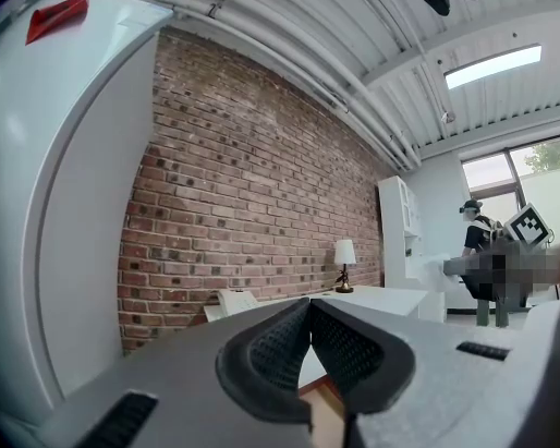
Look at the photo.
Question: how far is it the spot at pixel (397, 310) to the spot at pixel (459, 253)
Give it in centimetres.
Answer: approx. 231.3 centimetres

Question: Say the depth of the spot at pixel (351, 312). Give it in centimetres.
Answer: approx. 7.6 centimetres

Question: Taking the spot at pixel (302, 242) as the closer one, how much farther is the spot at pixel (459, 253)? Give it in centimetres.
Answer: approx. 50.3 centimetres

Question: i need the depth for the spot at pixel (201, 233)
Give it in centimetres.
Answer: approx. 76.1 centimetres

Question: Which one is closer to the lens, the spot at pixel (397, 310) or the spot at pixel (285, 168), in this image?
Answer: the spot at pixel (397, 310)

Question: Does the gap between the lens and the spot at pixel (365, 327) exceed 3 centimetres?
Answer: yes

